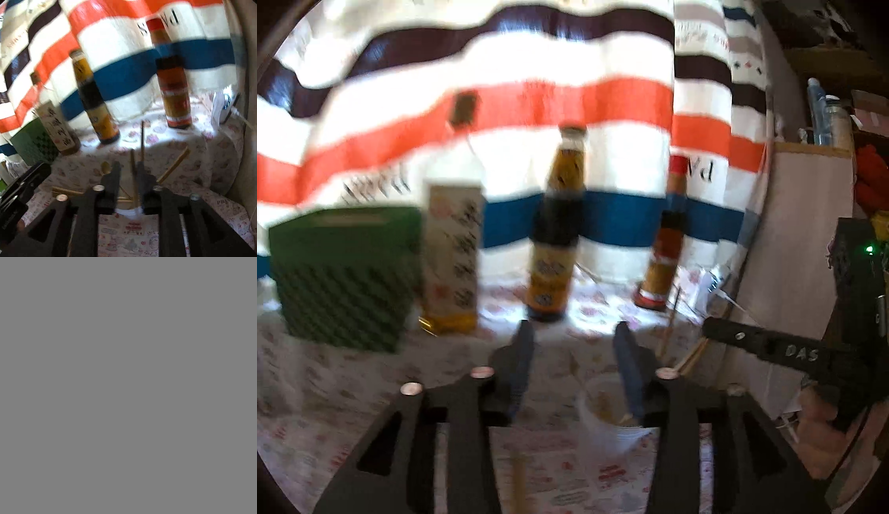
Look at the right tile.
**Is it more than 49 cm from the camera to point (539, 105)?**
No.

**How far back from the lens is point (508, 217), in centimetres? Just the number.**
27.9

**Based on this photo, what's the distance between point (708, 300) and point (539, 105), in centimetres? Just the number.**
42.0

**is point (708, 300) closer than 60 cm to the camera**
Yes.

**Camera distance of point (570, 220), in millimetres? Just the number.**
277

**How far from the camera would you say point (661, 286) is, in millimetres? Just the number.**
365

